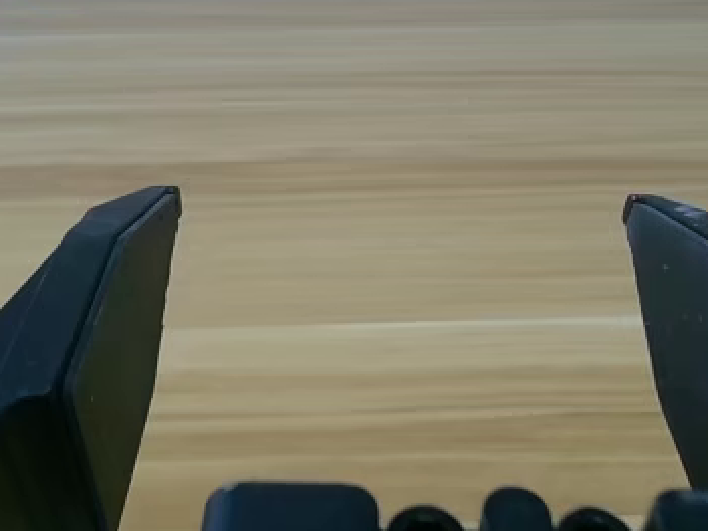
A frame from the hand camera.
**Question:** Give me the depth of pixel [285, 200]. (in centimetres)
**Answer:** 38.0 centimetres

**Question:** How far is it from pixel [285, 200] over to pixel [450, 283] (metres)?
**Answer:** 0.098 metres

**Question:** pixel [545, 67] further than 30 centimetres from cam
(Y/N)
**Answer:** Y

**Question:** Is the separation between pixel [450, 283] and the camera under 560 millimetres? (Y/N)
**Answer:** Y

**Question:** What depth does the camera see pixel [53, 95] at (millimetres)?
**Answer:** 487 millimetres

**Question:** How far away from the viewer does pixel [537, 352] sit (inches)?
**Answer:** 11.5 inches

